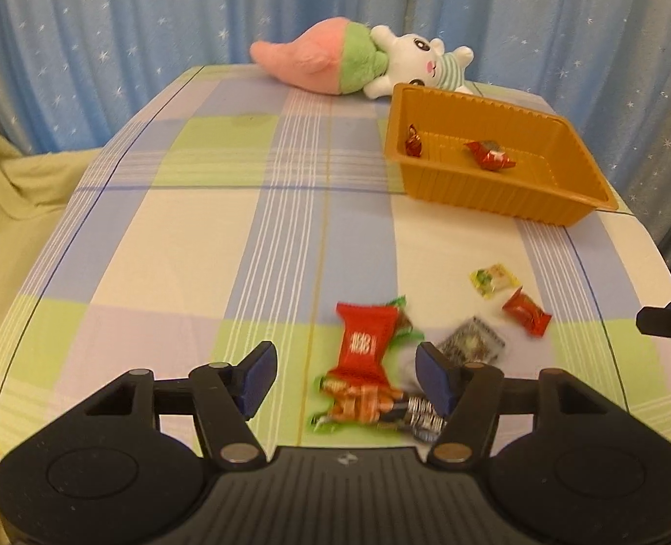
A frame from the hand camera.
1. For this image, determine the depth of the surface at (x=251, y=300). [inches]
Close to 12.4in.
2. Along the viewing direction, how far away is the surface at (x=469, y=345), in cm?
Roughly 26.7cm.
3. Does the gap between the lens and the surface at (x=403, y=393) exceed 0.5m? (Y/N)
N
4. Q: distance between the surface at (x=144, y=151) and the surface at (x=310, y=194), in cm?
Just about 27.4cm.
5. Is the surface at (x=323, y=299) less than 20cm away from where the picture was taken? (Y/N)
N
